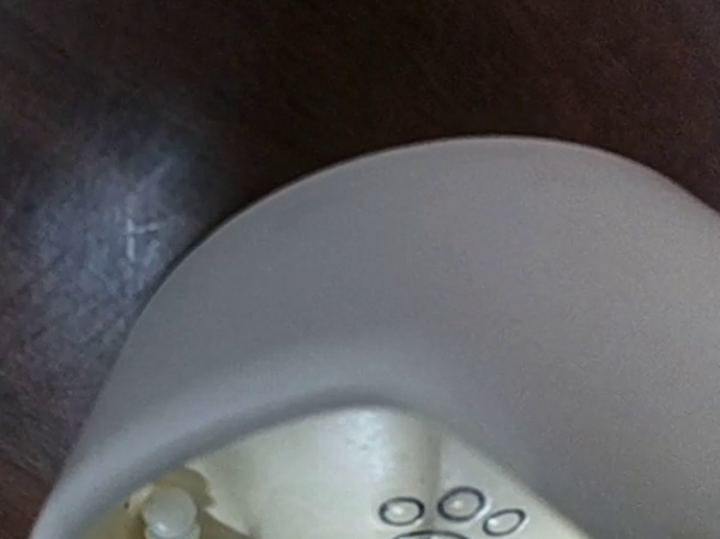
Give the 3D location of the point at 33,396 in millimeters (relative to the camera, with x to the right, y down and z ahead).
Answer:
(-55, 21, 84)

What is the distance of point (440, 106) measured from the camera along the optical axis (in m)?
0.066

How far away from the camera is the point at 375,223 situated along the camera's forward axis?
0.058 meters

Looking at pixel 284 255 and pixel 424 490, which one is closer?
pixel 284 255

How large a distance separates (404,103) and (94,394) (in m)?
0.065

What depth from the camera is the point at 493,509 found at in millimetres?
87

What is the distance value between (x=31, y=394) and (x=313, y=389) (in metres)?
0.065

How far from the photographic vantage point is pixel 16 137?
0.064 m

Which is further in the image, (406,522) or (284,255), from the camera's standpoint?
(406,522)

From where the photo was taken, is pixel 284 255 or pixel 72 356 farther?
pixel 72 356

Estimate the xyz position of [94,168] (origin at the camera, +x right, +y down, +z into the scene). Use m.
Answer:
(-0.034, -0.013, 0.067)

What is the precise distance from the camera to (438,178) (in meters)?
0.063

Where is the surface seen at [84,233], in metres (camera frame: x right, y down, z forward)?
(-0.037, -0.005, 0.071)

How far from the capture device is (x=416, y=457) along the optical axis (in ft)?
0.260

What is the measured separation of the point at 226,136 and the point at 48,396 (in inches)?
2.14

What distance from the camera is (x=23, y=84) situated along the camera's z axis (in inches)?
2.41

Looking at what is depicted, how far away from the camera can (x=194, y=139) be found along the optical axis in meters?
0.067

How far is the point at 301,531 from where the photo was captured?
8.7cm

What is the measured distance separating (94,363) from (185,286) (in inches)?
1.12

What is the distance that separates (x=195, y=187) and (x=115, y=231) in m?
0.013

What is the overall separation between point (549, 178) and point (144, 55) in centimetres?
4.9
